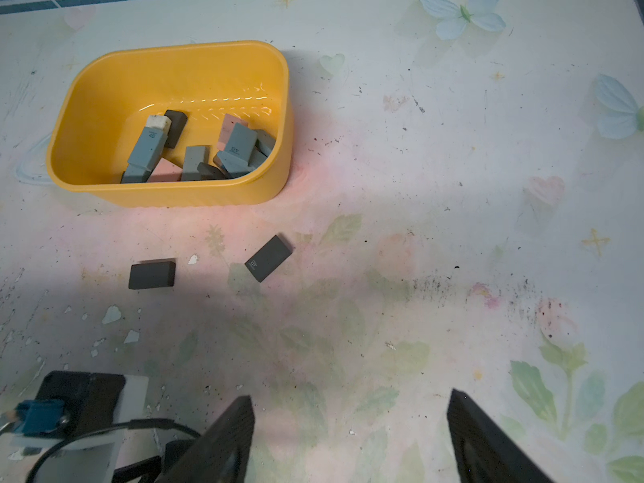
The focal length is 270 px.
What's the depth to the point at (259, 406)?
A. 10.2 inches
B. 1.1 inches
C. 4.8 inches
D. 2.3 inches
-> A.
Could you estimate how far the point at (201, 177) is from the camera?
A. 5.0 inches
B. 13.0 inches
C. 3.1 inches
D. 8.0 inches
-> B.
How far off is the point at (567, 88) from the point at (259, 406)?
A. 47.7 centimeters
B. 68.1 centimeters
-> A.
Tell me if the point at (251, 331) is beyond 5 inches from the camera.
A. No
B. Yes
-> B.
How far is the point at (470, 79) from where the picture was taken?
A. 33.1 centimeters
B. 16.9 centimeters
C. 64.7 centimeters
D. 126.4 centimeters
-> A.
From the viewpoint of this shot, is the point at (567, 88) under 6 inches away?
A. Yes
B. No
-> B.
